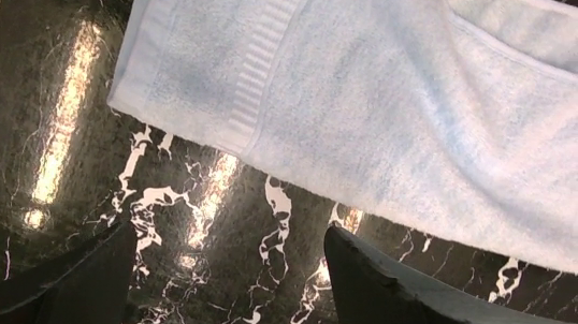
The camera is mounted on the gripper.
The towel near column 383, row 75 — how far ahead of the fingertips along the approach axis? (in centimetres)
For the fingertips to be even with the towel near column 383, row 75, the arm must advance 13.7 centimetres.
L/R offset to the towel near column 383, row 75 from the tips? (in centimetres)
The left/right displacement of the towel near column 383, row 75 relative to the tool tip is 9.2 centimetres right.
